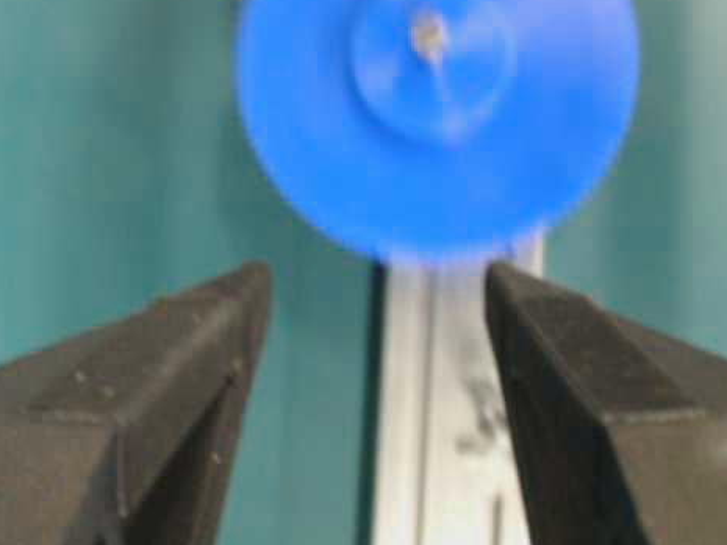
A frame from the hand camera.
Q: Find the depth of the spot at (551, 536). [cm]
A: ~13.0 centimetres
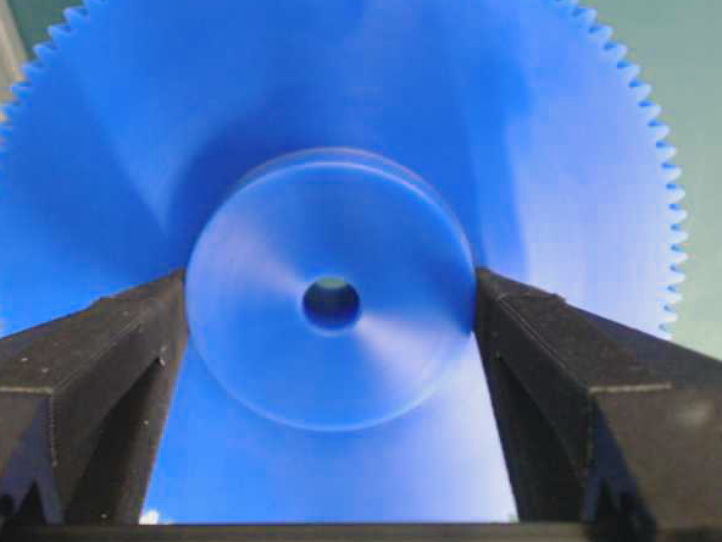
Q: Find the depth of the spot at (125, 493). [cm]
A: ~12.6 centimetres
